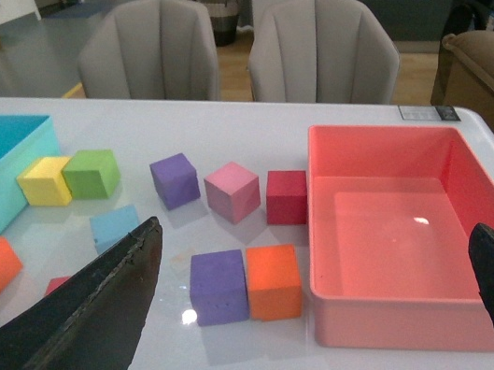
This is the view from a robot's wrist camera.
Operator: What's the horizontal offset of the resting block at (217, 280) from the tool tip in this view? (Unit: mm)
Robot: Left: 85 millimeters
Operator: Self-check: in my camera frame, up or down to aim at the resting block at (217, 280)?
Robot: Down
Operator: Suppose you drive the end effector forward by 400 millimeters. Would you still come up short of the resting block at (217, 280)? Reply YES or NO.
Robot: NO
